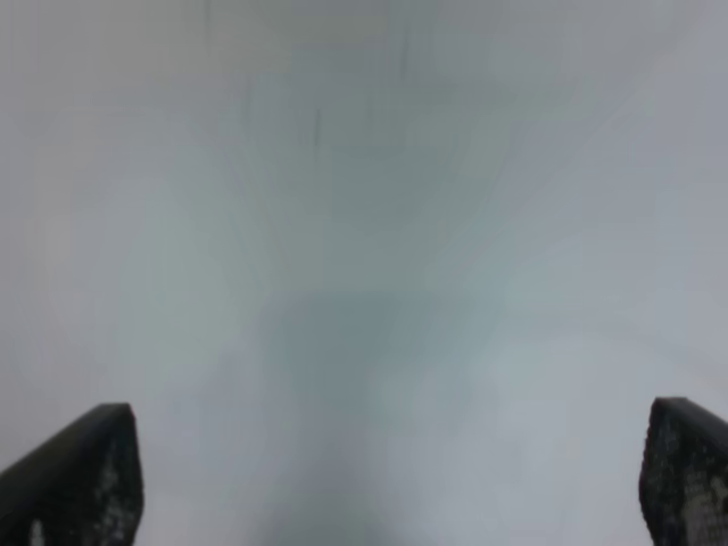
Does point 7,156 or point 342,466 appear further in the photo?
point 342,466

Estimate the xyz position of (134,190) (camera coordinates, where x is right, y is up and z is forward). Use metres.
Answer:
(-0.096, 0.035, 0.289)

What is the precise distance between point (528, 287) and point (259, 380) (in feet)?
0.42

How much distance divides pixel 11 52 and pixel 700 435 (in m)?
0.28

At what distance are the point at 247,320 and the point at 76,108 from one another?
110 mm

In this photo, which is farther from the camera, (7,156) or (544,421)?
(544,421)

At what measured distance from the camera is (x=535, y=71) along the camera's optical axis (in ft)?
0.91

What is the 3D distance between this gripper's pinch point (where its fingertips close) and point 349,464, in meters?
0.22

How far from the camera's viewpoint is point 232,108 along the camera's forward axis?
0.919 feet

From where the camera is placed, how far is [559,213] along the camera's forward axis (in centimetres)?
29.5

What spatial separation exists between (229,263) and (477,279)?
0.11 meters

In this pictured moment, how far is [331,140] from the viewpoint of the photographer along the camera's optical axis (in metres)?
0.28

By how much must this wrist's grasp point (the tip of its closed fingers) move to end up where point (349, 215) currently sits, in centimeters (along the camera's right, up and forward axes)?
(-1.0, 5.5, 17.4)

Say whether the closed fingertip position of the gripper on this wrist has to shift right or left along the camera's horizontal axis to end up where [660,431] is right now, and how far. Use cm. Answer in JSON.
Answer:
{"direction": "right", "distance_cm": 4.5}

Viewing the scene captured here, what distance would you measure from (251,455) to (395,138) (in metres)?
0.16

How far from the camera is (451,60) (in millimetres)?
276

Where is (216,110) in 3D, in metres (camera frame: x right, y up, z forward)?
(-0.060, 0.066, 0.280)

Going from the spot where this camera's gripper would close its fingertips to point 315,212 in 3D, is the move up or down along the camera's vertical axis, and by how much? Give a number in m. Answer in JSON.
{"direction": "up", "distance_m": 0.056}

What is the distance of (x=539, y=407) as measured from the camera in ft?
1.06

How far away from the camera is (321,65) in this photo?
10.86 inches

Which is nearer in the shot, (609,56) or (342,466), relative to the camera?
(609,56)

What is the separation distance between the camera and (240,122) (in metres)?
0.28

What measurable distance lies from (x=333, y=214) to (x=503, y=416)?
0.12 meters

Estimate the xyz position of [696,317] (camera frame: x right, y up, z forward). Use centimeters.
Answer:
(14.6, -1.9, 31.0)

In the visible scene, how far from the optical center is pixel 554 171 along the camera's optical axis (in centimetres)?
29.0
